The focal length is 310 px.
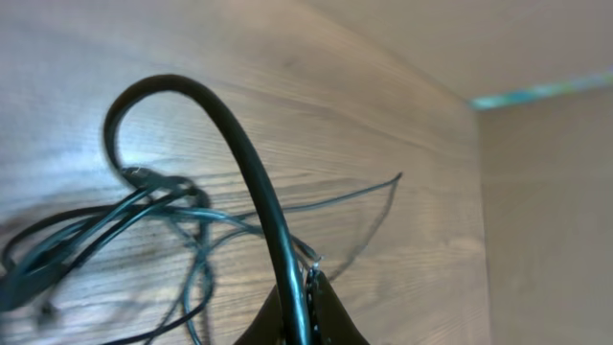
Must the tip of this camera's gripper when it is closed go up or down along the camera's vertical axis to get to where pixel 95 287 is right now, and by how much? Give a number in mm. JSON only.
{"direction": "down", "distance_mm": 56}

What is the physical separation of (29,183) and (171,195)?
10.1 cm

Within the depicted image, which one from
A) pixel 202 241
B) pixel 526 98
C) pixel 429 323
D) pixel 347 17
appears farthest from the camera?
pixel 526 98

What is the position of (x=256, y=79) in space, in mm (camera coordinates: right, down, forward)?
(-61, -111, 368)

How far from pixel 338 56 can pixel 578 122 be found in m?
0.678

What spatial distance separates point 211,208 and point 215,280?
0.073 meters

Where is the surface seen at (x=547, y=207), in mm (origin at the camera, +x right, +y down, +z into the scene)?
(610, 88, 783)

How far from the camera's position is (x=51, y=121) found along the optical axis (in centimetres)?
23.2

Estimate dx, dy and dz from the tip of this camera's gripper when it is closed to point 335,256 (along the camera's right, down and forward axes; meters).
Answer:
(0.041, 0.084, 0.345)

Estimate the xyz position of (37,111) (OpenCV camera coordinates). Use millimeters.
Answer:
(-199, -45, 228)

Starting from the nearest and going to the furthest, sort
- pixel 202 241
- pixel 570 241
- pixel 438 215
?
pixel 202 241
pixel 438 215
pixel 570 241

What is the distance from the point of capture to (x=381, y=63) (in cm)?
56.5

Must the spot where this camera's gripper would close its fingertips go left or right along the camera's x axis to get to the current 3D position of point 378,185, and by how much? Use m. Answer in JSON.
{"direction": "right", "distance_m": 0.122}

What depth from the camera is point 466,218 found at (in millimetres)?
795

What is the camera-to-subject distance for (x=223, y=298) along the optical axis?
0.318 metres

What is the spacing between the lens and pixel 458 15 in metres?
0.497

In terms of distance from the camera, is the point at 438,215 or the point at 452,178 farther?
the point at 452,178

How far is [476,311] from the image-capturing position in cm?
78.8

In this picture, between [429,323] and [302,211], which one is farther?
[429,323]

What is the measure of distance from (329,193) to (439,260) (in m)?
0.374

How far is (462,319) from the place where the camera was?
0.723 metres

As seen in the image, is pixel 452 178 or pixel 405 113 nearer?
pixel 405 113

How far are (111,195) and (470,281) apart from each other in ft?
2.682

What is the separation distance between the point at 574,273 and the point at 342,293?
659 millimetres

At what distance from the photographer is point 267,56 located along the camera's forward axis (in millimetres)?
384

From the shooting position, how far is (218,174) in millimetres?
326

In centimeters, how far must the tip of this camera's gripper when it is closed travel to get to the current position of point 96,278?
22.9
